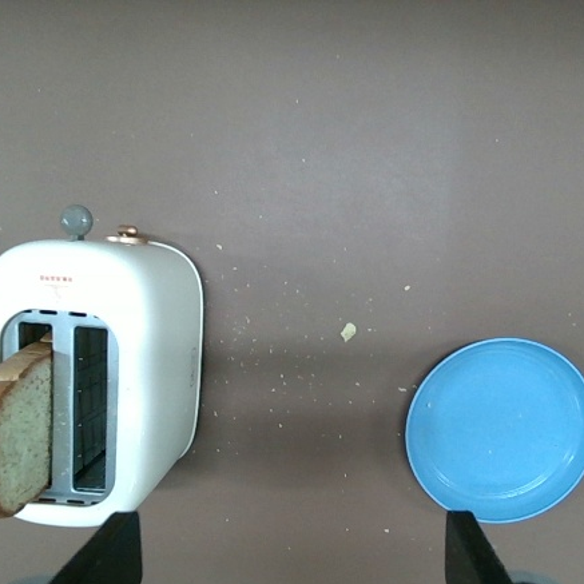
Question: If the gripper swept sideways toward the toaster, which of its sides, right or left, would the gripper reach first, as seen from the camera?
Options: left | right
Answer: right

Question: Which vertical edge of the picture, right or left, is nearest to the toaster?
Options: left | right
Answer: left

